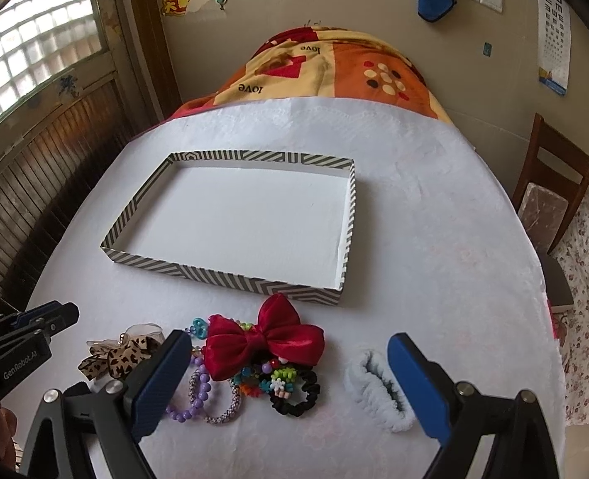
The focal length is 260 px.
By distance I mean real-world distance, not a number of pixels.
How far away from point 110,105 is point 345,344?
807 mm

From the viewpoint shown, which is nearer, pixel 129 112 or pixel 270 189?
pixel 270 189

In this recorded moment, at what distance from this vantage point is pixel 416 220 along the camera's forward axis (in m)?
0.34

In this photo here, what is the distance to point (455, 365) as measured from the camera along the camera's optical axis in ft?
0.68

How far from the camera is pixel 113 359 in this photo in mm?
164

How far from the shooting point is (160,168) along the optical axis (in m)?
0.40

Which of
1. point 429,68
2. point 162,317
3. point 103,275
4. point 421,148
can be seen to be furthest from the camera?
point 429,68

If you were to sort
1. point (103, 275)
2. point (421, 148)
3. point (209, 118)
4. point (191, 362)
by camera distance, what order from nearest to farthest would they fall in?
point (191, 362), point (103, 275), point (421, 148), point (209, 118)

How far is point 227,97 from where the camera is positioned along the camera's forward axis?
484mm

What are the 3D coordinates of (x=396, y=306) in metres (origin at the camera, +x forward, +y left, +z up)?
(0.257, -0.113, -0.071)

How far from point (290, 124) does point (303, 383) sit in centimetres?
41.2

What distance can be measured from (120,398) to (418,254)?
0.33 meters

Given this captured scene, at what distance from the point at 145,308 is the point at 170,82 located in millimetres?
811

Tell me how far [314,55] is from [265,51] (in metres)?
0.14

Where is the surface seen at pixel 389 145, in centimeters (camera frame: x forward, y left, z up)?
(41.7, -17.2, 17.2)

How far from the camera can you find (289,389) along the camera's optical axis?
7.67 inches

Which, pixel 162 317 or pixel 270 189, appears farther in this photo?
pixel 270 189

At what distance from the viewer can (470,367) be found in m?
0.20

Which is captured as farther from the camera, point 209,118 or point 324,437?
point 209,118

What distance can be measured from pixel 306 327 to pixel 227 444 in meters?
0.14

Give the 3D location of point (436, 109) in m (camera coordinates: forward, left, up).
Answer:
(0.483, -0.338, 0.317)

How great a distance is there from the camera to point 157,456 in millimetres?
152

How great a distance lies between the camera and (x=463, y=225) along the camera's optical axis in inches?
12.97
